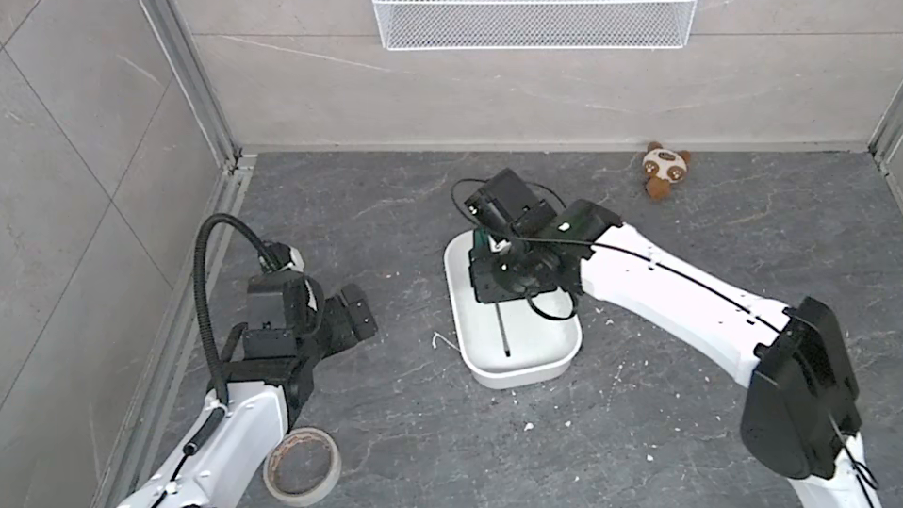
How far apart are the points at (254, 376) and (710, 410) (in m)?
0.589
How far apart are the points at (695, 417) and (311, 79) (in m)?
0.800
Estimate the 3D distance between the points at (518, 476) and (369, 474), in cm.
18.8
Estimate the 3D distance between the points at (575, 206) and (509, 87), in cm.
53.1
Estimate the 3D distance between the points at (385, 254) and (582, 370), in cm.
36.3
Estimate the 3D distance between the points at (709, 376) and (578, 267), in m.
0.423
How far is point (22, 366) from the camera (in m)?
0.773
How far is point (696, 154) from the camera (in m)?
1.216
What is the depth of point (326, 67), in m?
1.127
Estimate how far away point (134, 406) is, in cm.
97.6
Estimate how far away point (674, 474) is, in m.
0.870
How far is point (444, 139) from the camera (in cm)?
126.0
